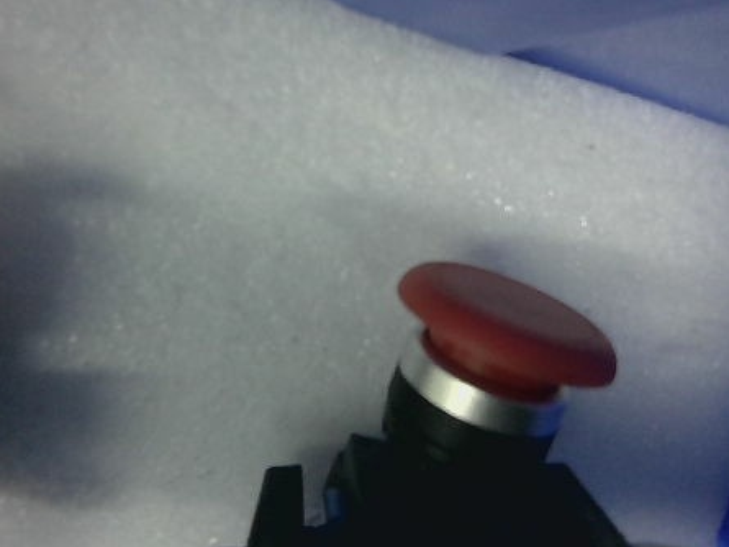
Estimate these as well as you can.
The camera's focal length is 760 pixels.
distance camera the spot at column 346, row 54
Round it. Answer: 0.17 m.
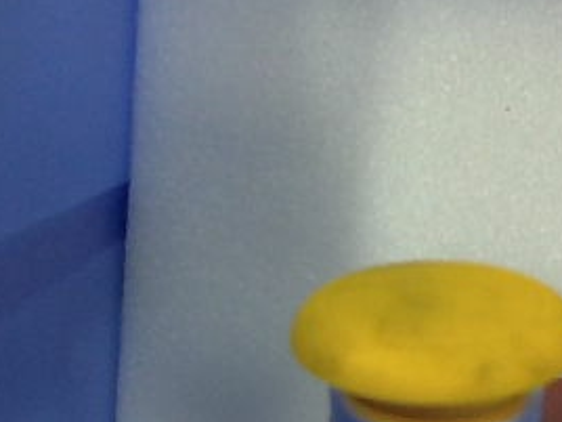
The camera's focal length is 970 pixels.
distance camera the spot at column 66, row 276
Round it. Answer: 0.17 m.
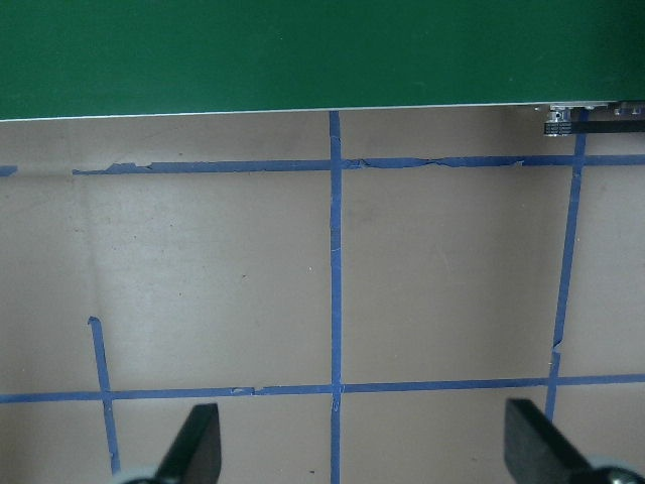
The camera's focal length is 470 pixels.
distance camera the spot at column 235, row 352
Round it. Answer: 0.49 m.
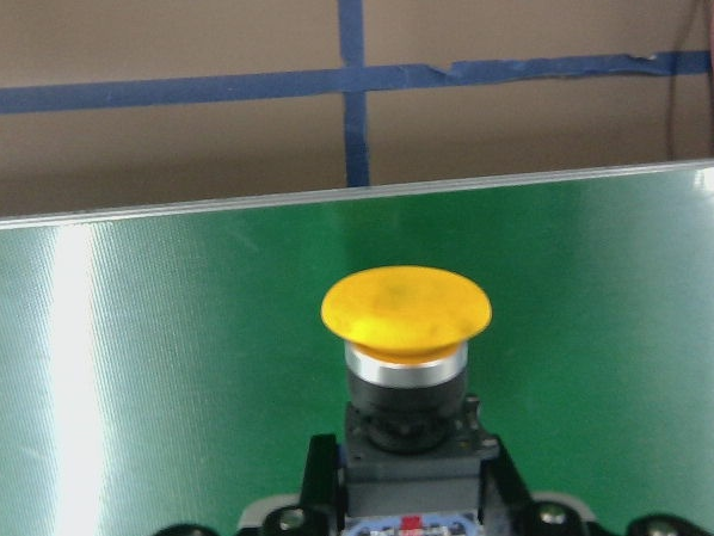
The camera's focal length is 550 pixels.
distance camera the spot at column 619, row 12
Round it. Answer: 0.23 m.
